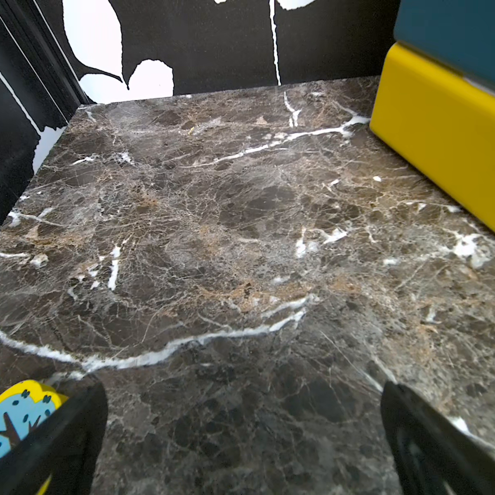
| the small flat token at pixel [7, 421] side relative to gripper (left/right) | Left. |
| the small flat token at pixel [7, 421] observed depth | 15.3 centimeters. |
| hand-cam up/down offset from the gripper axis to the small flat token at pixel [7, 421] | Down 6.5 centimeters. |
